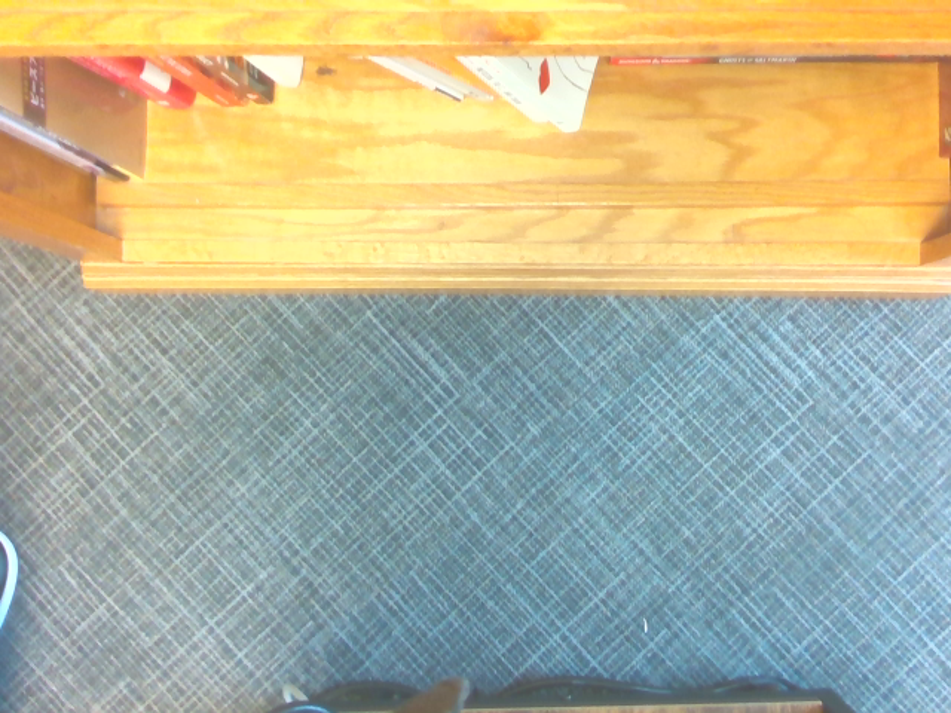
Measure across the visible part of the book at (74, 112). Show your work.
Real size: about 7.6 cm
Endpoints: (54, 155), (93, 74)
Apparent size = sqrt((93 - 54)^2 + (155 - 74)^2) = 90 px
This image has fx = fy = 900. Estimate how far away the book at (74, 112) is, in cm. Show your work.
Depth = focal length * real size / apparent size = 900 * 7.6 / 90 = 76.0 cm
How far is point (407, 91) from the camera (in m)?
0.857
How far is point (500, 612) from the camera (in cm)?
98.1
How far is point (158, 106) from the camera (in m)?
0.856
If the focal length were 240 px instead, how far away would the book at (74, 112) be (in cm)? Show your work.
Depth = focal length * real size / apparent size = 240 * 7.6 / 90 = 20.3 cm
